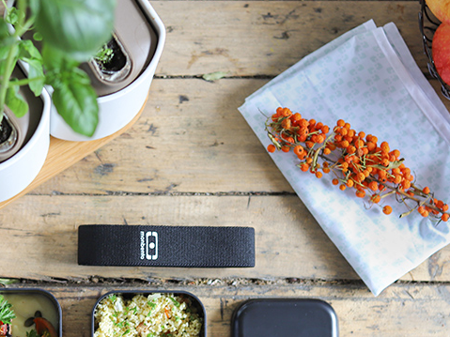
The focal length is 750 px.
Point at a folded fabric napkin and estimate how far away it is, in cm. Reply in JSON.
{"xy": [395, 118], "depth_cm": 63.1}
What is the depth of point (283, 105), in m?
0.632
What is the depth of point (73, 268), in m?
0.628
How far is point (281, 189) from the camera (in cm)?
64.0
